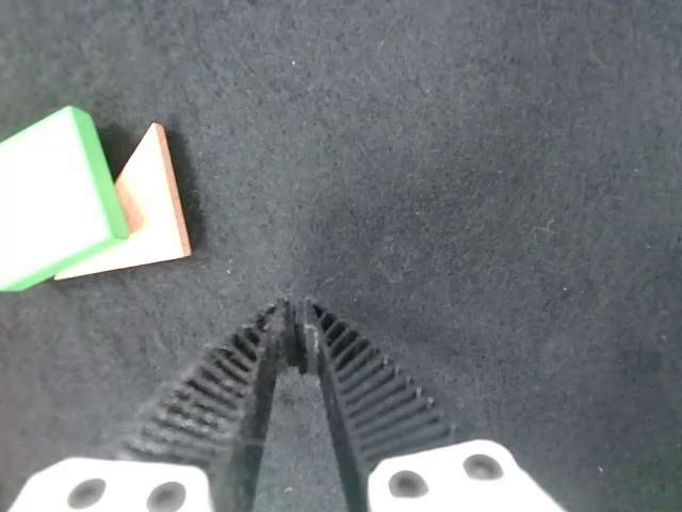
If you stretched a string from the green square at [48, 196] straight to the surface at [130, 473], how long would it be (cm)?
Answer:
approximately 7.3 centimeters
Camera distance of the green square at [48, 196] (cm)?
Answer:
approximately 11.5 centimeters
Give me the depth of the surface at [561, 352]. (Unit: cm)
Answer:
approximately 13.3 centimeters
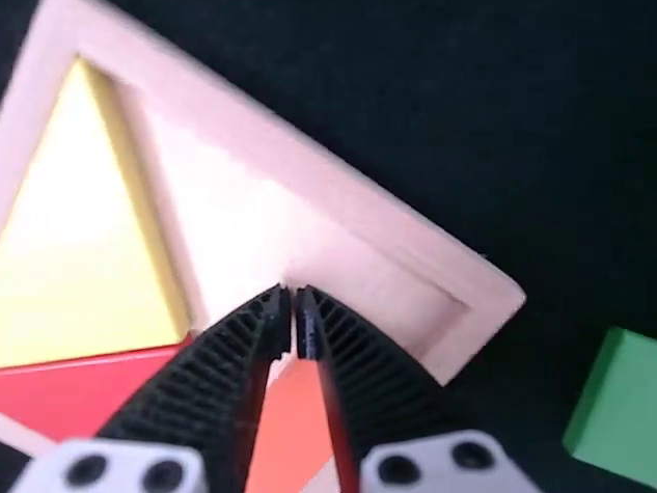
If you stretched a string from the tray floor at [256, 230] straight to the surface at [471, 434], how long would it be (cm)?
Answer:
approximately 7.2 centimeters
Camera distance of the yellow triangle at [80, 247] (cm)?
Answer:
approximately 11.9 centimeters
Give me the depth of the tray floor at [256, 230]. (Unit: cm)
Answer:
approximately 12.5 centimeters
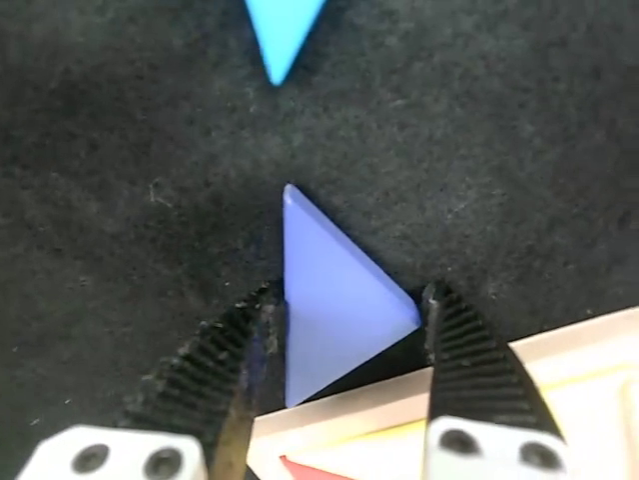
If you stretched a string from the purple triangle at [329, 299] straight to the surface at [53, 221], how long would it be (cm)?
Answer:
approximately 6.8 centimeters
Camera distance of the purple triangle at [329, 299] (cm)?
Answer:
approximately 11.0 centimeters
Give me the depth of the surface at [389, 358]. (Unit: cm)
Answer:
approximately 12.9 centimeters
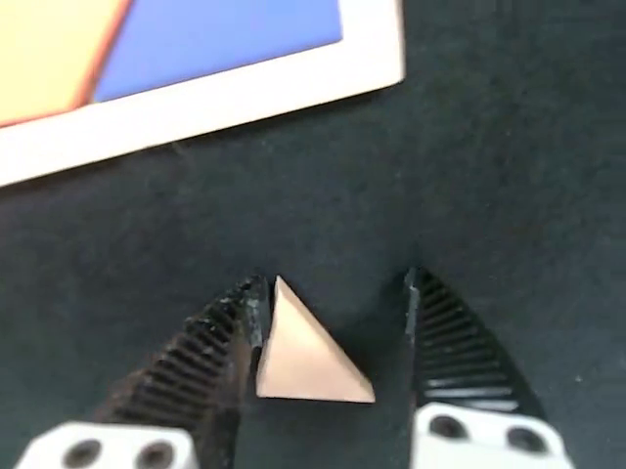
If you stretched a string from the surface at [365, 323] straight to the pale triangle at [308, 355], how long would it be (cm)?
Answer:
approximately 1.8 centimeters
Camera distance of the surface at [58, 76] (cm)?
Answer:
approximately 8.1 centimeters
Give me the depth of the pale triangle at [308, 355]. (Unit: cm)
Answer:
approximately 12.2 centimeters
